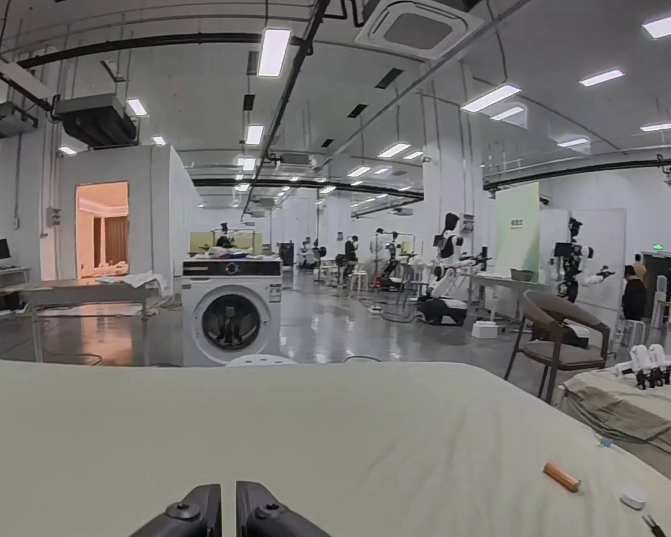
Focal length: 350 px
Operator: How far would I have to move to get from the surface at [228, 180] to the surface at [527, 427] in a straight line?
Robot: Roughly 7919 millimeters in a straight line.
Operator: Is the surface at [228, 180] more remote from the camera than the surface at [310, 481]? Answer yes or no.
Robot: Yes.
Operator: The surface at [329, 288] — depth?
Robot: It's about 8119 millimeters away.
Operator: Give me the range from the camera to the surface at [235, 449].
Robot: 498 millimeters or so.
